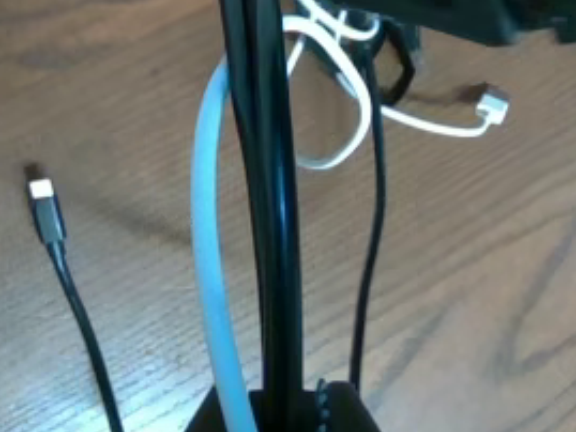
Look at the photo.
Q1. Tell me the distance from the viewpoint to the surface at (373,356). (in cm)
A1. 33.3 cm

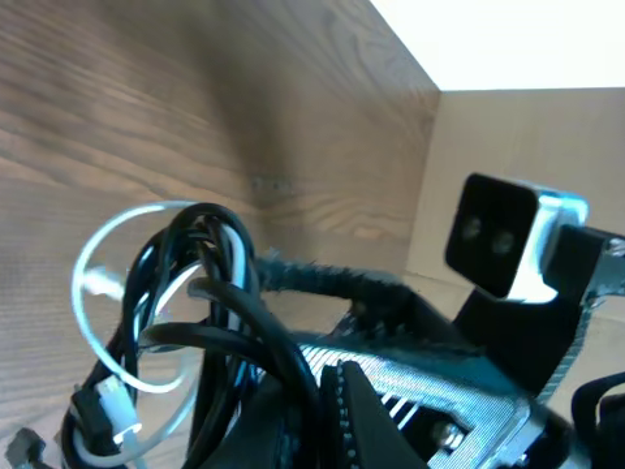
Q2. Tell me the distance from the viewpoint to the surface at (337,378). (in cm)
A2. 8.6 cm

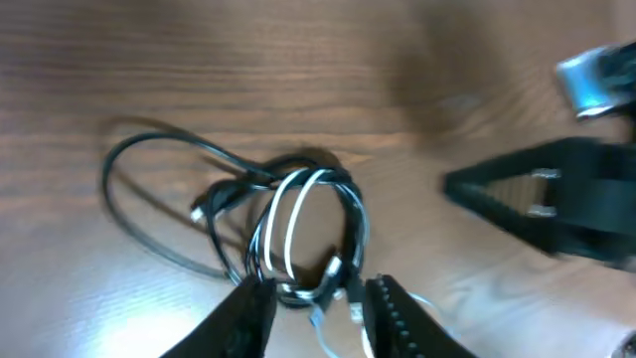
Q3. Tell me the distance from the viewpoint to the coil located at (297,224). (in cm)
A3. 26.9 cm

